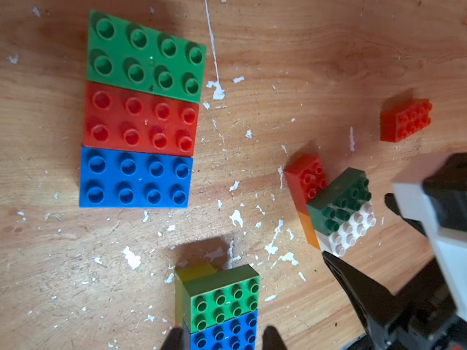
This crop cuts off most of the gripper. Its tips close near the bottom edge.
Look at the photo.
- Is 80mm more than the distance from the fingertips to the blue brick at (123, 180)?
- no
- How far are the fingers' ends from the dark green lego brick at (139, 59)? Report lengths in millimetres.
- around 134mm
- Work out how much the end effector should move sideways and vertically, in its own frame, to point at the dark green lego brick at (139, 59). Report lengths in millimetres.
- 45mm to the left / 80mm up
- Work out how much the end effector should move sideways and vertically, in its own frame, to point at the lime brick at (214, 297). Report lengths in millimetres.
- 6mm to the left / 78mm down
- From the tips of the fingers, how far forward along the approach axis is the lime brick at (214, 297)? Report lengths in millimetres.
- around 90mm
